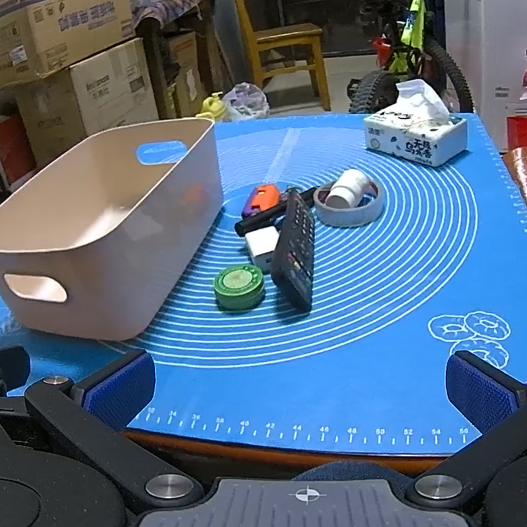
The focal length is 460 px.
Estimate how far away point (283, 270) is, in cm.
40.4
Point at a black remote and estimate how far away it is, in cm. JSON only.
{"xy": [296, 247], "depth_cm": 43.8}
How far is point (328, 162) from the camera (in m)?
0.67
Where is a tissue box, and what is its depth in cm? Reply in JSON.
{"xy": [417, 140], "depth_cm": 61.3}
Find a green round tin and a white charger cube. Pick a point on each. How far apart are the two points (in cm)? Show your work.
Green round tin: at (238, 288), depth: about 42.1 cm
White charger cube: at (262, 244), depth: about 47.0 cm
Gap across the image: about 4.5 cm
Depth gap = 47.0 - 42.1 = 4.9 cm
Distance = sqrt(gap across the image^2 + depth gap^2) = sqrt(4.5^2 + 4.9^2) = 6.7 cm
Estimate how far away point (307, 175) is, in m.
0.64
